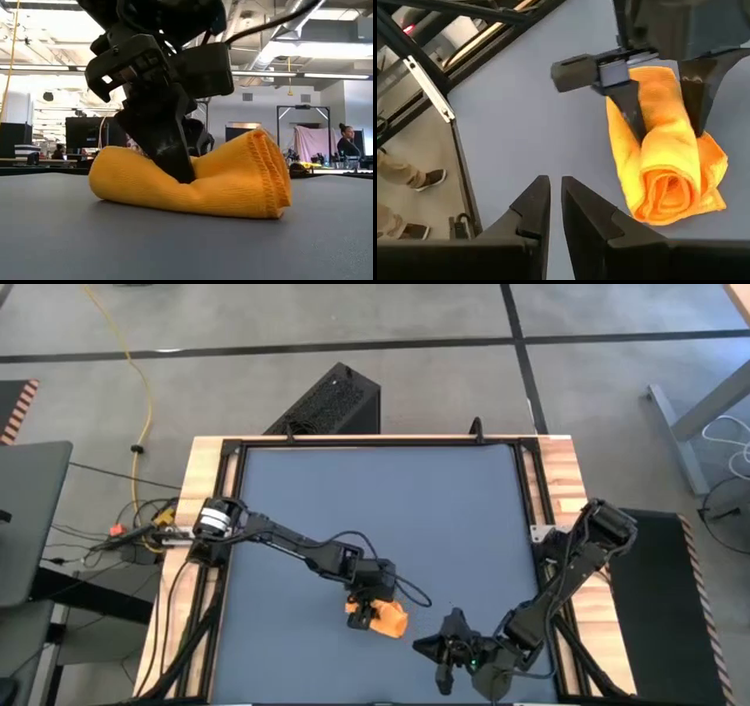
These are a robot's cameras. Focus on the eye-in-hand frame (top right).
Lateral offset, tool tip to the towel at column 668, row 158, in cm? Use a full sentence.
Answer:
The lateral move that lines the hand up with the towel at column 668, row 158 is 9.9cm right.
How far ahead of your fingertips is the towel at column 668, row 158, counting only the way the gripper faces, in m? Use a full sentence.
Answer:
The approach depth from the fingertips to the towel at column 668, row 158 is about 0.094m.
